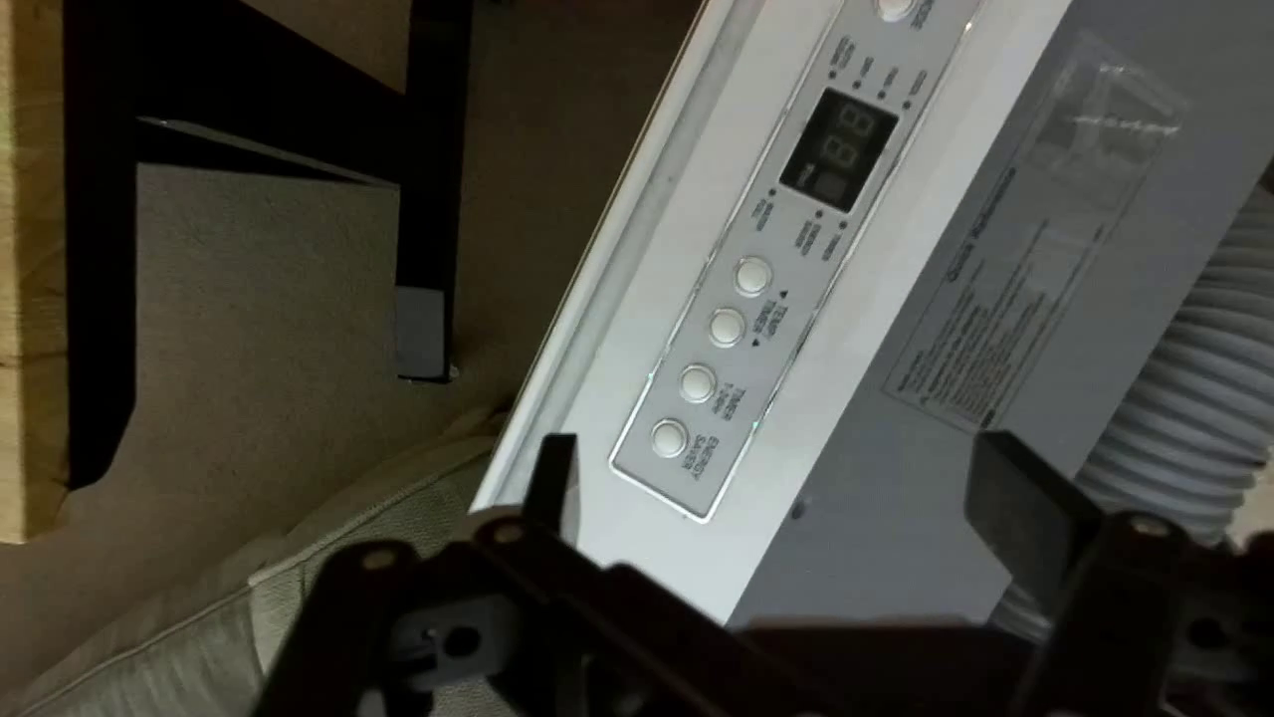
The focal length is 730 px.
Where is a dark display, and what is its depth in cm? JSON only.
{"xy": [842, 142], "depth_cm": 27.7}
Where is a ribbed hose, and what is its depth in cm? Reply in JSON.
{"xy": [1178, 456], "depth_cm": 32.0}
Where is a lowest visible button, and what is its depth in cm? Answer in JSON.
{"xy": [670, 431], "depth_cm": 29.9}
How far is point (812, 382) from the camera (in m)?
0.283
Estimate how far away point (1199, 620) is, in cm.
11.2
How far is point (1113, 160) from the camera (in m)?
0.290
